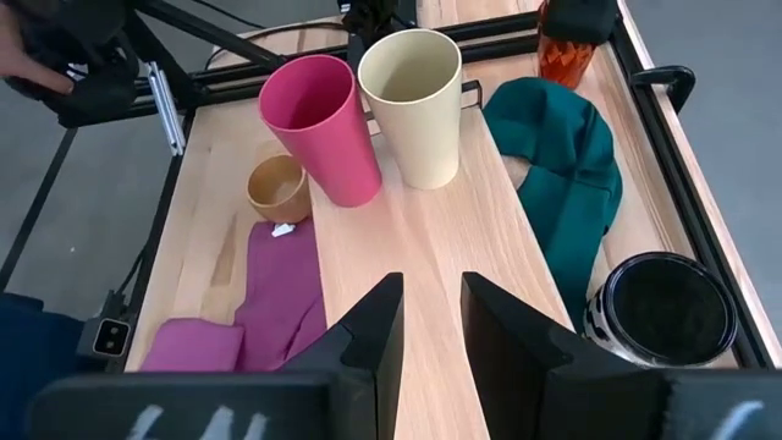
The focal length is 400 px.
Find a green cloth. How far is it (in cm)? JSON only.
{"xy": [546, 124], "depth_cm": 52.5}
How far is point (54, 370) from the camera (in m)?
0.525
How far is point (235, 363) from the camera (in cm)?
48.7
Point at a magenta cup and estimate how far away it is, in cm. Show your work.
Location: (308, 99)
Endpoints: (297, 59), (336, 203)
Apparent size = √((336 - 297)² + (203 - 59)²) = 149 px
Real size ≈ 13.2 cm
Depth = focal length · real size / apparent size = 400 · 13.2 / 149 = 35.4 cm
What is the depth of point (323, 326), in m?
0.485
